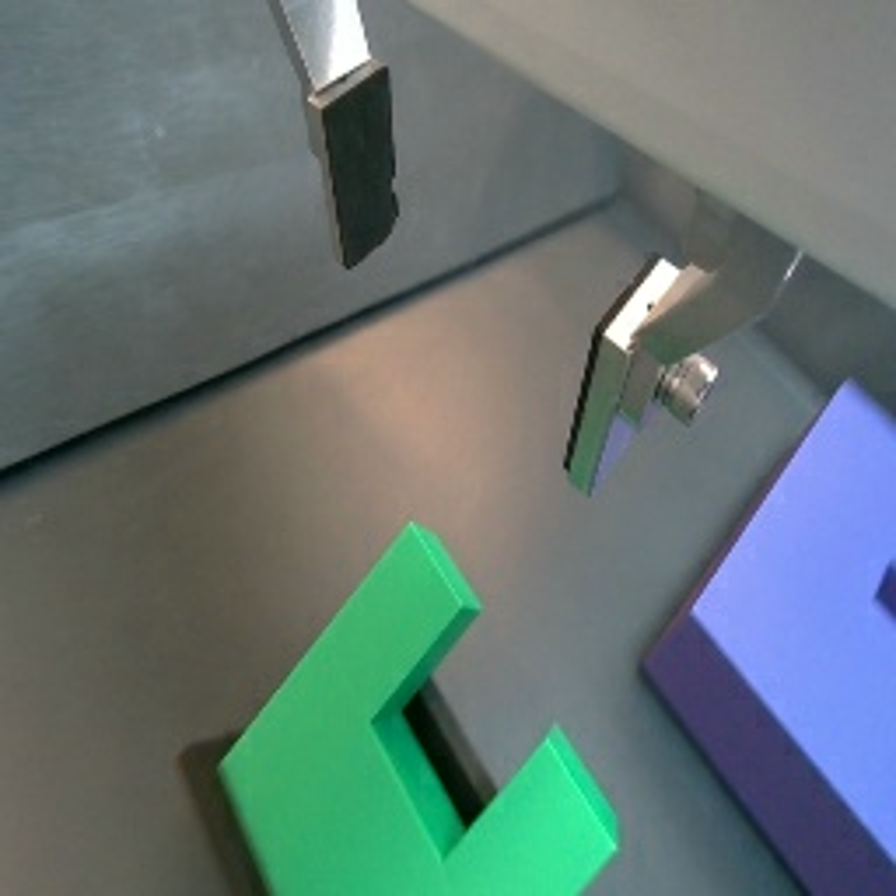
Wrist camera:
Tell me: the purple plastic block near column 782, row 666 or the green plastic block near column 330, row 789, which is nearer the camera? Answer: green plastic block
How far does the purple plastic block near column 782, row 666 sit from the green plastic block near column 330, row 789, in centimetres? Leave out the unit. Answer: 20.8
